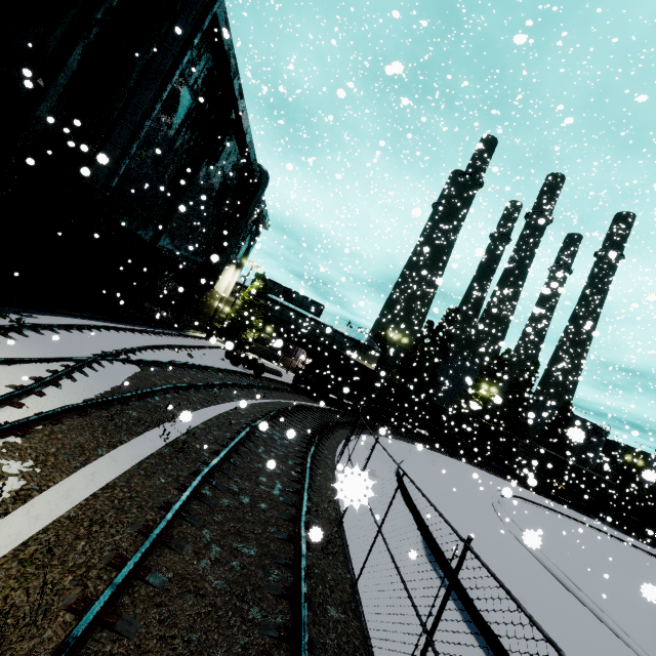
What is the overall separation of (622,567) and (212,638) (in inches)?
1067

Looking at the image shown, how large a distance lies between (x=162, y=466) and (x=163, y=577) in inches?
108

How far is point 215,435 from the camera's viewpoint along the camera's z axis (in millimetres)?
9016

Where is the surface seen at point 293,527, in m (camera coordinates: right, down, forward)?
(-0.65, 3.78, 6.23)

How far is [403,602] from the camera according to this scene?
582cm

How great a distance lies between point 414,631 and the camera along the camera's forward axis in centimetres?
520

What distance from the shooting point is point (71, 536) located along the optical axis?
3881mm

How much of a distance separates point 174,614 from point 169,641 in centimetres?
30

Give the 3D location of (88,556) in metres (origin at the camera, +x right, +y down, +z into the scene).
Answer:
(-2.68, 2.56, 3.68)

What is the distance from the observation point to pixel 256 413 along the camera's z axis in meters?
13.3

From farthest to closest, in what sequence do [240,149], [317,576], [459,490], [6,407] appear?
[240,149] > [459,490] > [6,407] > [317,576]

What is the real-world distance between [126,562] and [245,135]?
25.5 m

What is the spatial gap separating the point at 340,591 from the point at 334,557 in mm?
865

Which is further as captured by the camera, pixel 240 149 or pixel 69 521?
pixel 240 149

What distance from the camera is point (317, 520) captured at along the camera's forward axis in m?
6.96

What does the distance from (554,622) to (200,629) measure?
8392 millimetres

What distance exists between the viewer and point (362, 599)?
505 centimetres

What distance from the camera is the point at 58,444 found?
539 cm

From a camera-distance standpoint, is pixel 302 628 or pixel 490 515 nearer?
pixel 302 628

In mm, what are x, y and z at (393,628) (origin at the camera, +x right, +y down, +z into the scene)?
(999, 4618, 5035)

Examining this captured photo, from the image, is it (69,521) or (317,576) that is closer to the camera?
(69,521)

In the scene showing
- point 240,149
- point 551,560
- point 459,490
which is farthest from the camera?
point 240,149

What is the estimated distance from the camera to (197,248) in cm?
2667
